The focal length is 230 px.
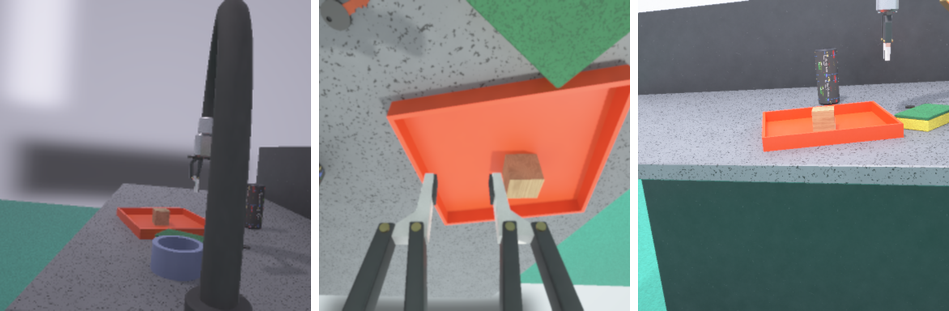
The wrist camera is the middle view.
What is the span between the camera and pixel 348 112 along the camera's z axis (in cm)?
24.2

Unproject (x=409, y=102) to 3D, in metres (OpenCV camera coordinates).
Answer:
(-0.065, -0.053, 0.228)

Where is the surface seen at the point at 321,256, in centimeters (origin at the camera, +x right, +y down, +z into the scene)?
(-37.6, 24.7, 55.2)

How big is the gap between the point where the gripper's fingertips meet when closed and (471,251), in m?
0.47

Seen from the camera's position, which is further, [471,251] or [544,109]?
[471,251]

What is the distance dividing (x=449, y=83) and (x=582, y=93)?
13.3 centimetres

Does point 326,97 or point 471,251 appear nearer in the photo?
point 326,97

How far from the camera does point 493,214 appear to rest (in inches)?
15.39

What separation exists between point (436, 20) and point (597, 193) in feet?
1.14

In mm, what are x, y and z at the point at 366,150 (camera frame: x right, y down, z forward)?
(-136, -7, 286)

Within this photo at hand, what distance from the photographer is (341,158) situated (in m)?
0.29

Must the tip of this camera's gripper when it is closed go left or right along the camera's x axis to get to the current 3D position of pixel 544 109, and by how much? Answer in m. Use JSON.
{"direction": "right", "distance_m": 0.081}

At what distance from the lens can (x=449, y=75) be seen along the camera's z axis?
0.22 metres

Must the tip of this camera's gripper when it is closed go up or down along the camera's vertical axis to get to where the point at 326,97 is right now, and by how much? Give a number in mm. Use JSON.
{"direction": "up", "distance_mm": 72}

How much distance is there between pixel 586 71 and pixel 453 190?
0.770 ft

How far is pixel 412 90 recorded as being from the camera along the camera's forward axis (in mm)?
226

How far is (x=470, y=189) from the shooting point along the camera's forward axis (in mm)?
354

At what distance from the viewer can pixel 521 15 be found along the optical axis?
15.8 centimetres

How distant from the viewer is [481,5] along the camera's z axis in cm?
15.2

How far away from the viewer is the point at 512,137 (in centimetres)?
27.6

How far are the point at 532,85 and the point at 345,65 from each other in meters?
0.17

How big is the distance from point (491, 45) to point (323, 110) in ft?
0.61

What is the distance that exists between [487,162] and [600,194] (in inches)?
8.36
